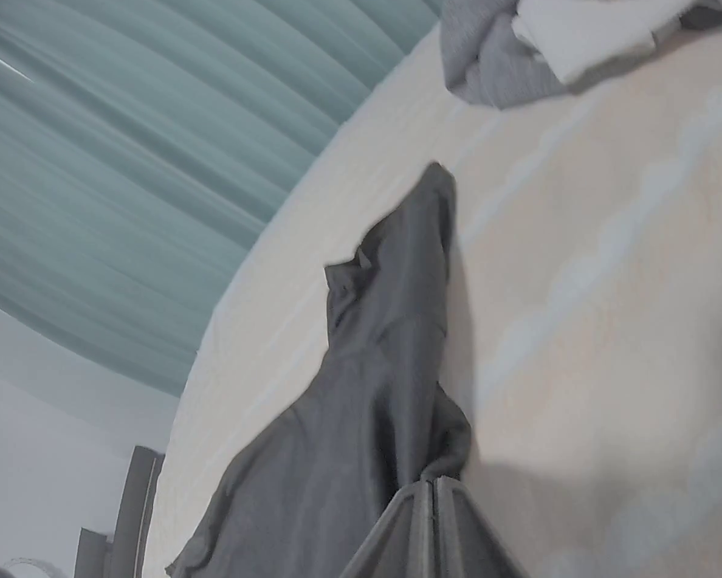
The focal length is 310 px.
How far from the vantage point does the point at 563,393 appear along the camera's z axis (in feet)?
0.272

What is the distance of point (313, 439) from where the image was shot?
187mm

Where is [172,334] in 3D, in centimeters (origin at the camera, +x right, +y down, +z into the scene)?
(-121.6, 26.3, 190.1)

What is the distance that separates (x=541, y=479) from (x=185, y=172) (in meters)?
1.661

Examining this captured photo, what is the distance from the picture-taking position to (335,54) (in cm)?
112.3

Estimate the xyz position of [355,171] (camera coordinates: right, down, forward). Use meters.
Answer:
(-0.011, -0.172, 0.459)

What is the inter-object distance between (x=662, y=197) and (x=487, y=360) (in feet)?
0.306

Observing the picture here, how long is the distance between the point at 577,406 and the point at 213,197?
163.4 centimetres

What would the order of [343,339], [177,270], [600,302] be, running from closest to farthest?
[600,302], [343,339], [177,270]

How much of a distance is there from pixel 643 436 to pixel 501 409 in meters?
0.049

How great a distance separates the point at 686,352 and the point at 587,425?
36 mm

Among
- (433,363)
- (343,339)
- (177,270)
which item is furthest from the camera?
(177,270)

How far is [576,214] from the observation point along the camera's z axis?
111mm

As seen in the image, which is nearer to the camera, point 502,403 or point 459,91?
point 502,403

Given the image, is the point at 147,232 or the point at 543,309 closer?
the point at 543,309

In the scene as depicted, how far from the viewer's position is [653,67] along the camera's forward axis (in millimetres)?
105

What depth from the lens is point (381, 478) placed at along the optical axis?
116 mm

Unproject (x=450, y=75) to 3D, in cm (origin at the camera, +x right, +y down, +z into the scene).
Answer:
(7.2, -19.4, 24.9)

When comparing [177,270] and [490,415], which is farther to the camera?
[177,270]

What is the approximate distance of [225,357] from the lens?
1.963 ft

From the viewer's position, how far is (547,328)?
9.9 centimetres

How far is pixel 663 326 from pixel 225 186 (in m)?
1.608

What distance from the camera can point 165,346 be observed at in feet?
6.421
